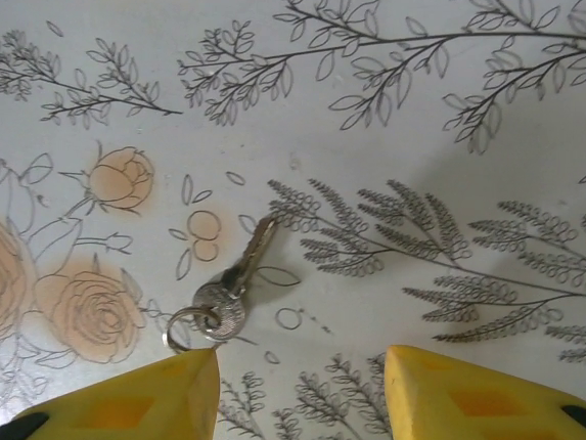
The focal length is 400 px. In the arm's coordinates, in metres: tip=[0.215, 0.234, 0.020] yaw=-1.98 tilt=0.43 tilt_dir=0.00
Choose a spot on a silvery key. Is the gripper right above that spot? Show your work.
Silvery key: pixel (231, 290)
Spot straight below the gripper: (308, 353)
Error right in the picture ≈ -0.020 m
Error up in the picture ≈ 0.016 m
Picture right, in the arm's axes = (cos(yaw), sin(yaw)) = (cos(-1.98), sin(-1.98)) = (-0.398, -0.917)
Picture up, in the arm's axes = (-sin(yaw), cos(yaw)) = (0.917, -0.398)
Move = error right × picture right + error up × picture up = -0.020 × (-0.398, -0.917) + 0.016 × (0.917, -0.398) = (0.023, 0.012) m
Target = tip + move = (0.215, 0.234) + (0.023, 0.012) = (0.238, 0.246) m
Length of the move = √(0.023² + 0.012²) = 0.026 m
Lined up (within 0.02 m)? 0.026 ≥ 0.02, so no
